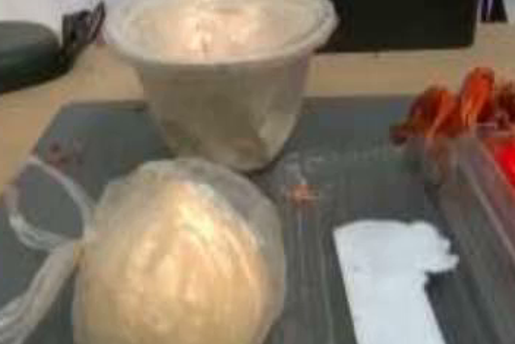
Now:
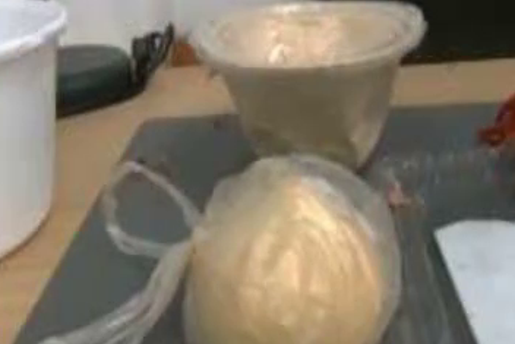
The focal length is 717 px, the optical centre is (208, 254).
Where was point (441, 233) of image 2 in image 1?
[339, 233]
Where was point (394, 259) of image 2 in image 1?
[279, 264]
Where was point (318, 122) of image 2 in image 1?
[225, 117]
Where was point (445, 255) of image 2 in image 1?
[340, 256]
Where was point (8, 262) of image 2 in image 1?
out of view
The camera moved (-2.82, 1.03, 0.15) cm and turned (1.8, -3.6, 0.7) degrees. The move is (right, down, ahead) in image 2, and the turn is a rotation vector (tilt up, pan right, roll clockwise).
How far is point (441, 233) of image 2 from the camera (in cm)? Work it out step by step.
Same point in image 1: (339, 233)
Lens distortion: small, but non-square pixels can throw off triangulation
Estimated depth ≈ 37.1 cm
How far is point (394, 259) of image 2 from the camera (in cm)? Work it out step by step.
Same point in image 1: (279, 264)
Lens distortion: small
Without the rotation = (279, 264) rotated by (-1.8, 3.6, -0.7) degrees = (325, 286)
Disparity in x = 325 − 394 = -69 px
Pixels from centre = 325 − 208 = 117 px
Depth = (focal length × move right − pixels from centre × move ahead) ÷ disparity = (717 × (-2.82) − 117 × 0.15) ÷ (-69) = (-2021.94 − 17.55) ÷ (-69) = -2039.49 ÷ (-69) = 29.6 cm
